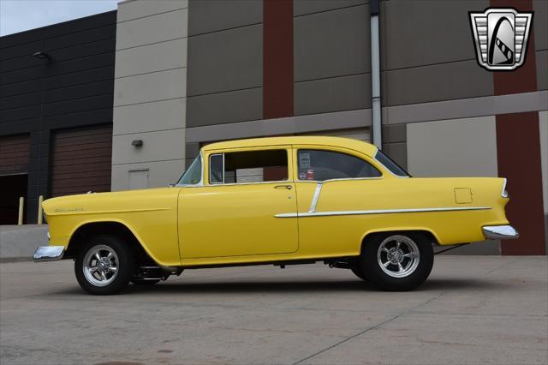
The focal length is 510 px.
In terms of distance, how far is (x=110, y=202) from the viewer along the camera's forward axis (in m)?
5.96

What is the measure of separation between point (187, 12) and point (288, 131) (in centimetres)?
575

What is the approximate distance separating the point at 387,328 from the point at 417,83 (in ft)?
37.4

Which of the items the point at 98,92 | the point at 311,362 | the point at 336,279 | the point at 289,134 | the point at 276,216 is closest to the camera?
the point at 311,362

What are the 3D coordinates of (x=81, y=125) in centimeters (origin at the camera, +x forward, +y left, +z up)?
(1925, 732, 217)

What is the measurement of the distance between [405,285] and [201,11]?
13872 mm

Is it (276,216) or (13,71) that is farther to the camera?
(13,71)

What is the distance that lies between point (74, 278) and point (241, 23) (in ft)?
34.7

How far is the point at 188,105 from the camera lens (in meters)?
16.8

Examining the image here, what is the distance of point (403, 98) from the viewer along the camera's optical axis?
46.5 feet

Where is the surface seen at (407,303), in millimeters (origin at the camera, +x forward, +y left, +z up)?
(4875, -1284, -1168)

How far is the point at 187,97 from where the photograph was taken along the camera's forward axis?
663 inches

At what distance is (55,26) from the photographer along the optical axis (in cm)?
2009

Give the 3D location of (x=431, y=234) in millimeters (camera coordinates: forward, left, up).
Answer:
(5633, -1760, -577)

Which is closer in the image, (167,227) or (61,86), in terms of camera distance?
(167,227)

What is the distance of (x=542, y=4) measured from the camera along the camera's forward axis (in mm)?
13047

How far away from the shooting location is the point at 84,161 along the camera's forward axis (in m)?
19.2

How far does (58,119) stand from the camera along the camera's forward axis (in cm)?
1977

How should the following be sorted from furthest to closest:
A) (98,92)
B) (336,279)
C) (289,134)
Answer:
1. (98,92)
2. (289,134)
3. (336,279)

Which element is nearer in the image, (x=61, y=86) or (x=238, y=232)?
(x=238, y=232)

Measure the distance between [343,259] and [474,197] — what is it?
161 centimetres

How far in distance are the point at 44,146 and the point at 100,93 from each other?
3.41 m

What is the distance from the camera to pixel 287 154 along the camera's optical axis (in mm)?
6016
